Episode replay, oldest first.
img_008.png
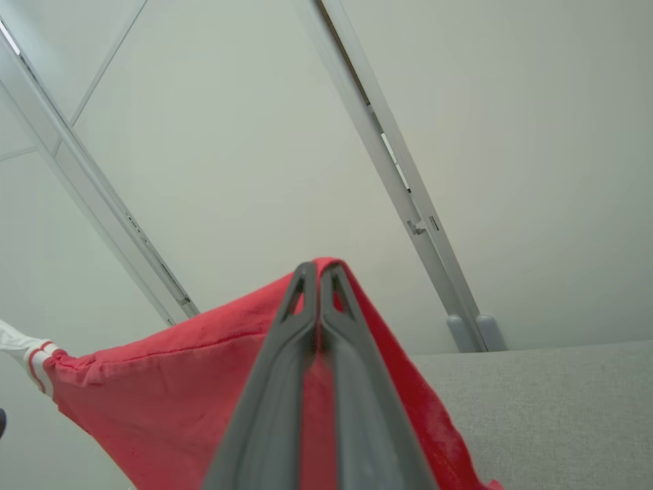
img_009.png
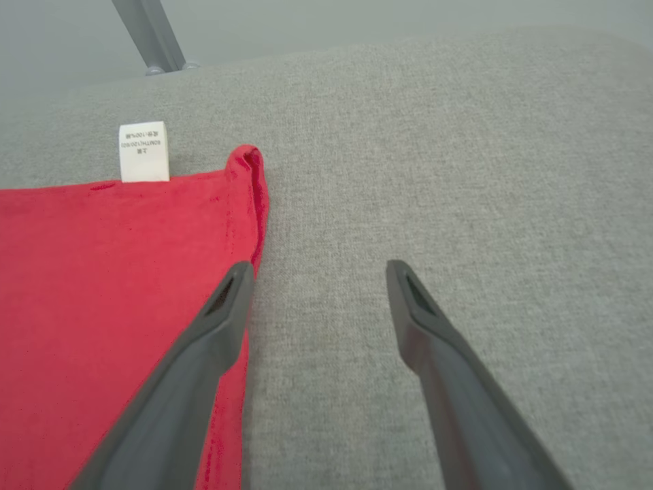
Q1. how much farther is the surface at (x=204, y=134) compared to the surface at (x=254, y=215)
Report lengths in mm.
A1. ~55 mm.

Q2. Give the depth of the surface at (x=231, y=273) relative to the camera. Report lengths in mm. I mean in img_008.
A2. ~1089 mm.

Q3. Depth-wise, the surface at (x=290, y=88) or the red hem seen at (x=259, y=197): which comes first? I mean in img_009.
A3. The red hem seen at (x=259, y=197).

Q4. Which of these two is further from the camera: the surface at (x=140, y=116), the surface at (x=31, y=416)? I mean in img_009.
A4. The surface at (x=140, y=116).

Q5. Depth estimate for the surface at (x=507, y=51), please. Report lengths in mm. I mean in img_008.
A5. ~540 mm.

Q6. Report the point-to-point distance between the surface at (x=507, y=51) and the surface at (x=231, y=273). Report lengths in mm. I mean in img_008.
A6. ~907 mm.

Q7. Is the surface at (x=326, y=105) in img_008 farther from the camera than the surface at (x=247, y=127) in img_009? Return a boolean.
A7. True

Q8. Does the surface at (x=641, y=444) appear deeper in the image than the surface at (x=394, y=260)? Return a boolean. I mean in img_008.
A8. False

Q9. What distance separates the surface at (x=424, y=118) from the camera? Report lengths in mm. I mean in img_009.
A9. ~210 mm.

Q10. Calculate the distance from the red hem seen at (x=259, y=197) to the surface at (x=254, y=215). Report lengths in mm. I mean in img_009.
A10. ~12 mm.

